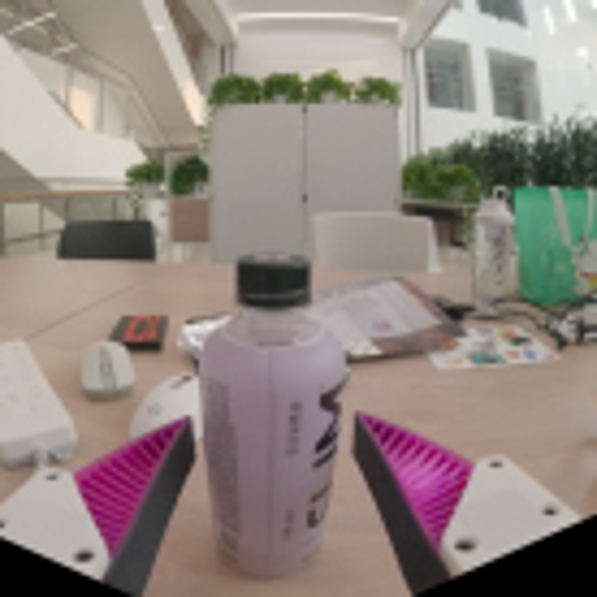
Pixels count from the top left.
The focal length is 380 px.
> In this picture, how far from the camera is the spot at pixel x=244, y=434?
roughly 0.124 m
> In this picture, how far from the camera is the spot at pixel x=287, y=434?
roughly 0.123 m
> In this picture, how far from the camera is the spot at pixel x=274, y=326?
roughly 0.126 m
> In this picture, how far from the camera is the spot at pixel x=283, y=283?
roughly 0.123 m
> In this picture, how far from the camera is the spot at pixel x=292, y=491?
roughly 0.130 m
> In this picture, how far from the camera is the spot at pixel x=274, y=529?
roughly 0.135 m
